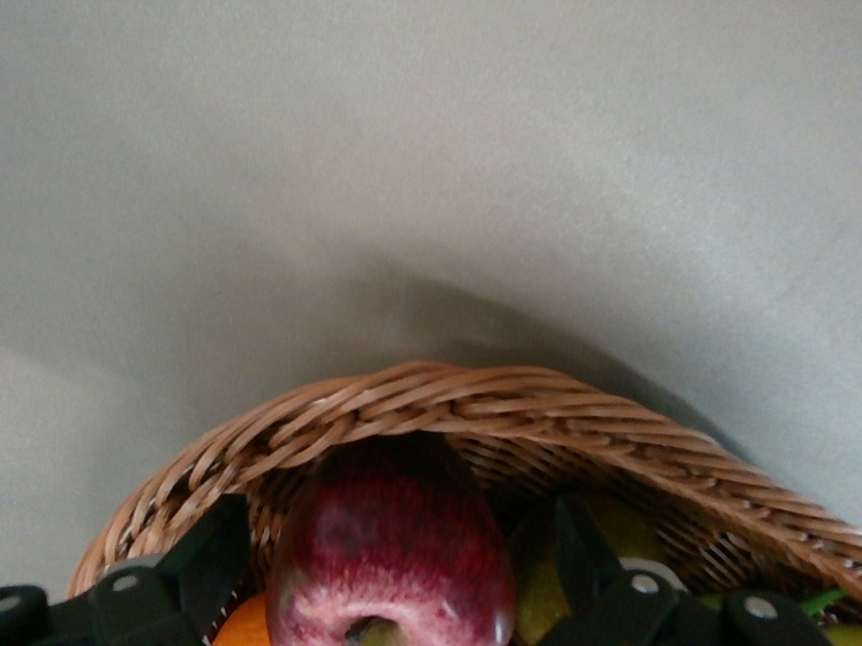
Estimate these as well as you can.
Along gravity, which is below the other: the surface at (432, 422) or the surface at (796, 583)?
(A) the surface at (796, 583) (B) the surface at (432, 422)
(A)
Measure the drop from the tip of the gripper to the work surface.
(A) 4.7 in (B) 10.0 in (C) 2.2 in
(C)
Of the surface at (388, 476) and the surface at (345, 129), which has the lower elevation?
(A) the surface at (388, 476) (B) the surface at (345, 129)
(B)
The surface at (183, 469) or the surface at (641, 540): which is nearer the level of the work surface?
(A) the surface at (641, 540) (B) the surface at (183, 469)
(A)
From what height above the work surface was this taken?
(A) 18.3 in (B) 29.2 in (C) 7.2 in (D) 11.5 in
(C)
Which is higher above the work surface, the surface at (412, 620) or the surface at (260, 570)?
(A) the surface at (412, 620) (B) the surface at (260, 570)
(A)
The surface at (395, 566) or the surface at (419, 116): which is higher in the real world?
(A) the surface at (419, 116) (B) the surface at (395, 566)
(B)
